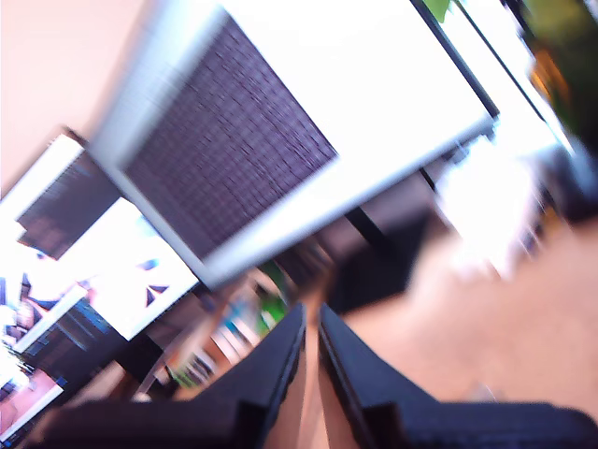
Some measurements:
How far off is the point at (350, 169) from the point at (457, 75) in cm? Format: JSON -> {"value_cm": 15.2}
what is distance of the point at (441, 132) to the camera
Report lengths in cm. Format: JSON -> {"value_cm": 41.9}
what depth is the point at (350, 169) at
Report lengths in cm. Format: JSON -> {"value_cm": 49.0}
